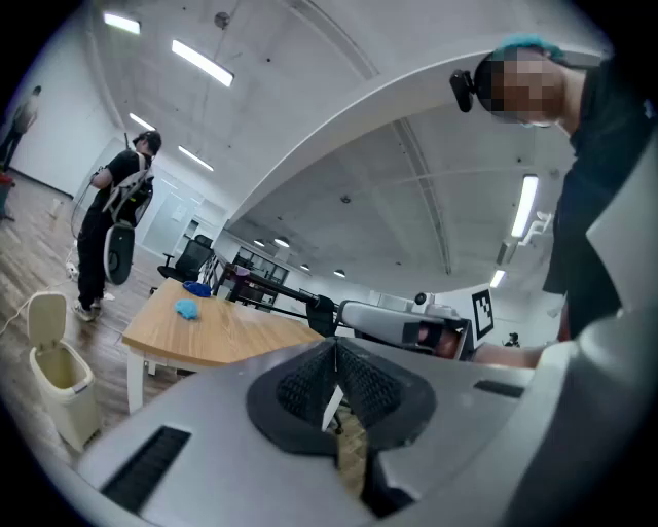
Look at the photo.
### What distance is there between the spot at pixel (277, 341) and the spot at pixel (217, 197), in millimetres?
approx. 5665 millimetres

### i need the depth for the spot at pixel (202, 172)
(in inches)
approx. 161.3 inches

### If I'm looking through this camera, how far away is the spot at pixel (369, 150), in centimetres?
approx. 221.7 centimetres

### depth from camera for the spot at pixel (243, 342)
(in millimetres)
approx. 571 millimetres

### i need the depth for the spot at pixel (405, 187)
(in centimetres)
approx. 257.6 centimetres

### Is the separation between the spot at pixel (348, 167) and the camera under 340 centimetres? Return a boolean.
true

